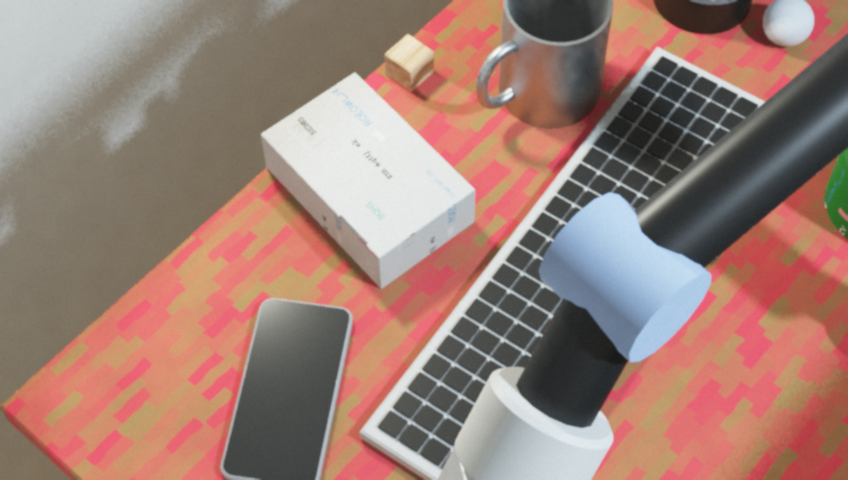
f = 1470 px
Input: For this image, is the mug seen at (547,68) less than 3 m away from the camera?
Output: yes
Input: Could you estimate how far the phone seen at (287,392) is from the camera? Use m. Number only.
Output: 1.096
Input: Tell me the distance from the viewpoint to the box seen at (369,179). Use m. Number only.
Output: 1.146
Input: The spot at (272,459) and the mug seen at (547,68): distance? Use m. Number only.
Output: 0.373
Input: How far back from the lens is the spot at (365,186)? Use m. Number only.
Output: 1.143
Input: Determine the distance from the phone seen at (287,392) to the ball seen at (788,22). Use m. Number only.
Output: 0.526
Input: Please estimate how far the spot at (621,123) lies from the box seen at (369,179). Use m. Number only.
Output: 0.221
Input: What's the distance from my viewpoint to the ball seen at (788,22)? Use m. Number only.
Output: 1.239
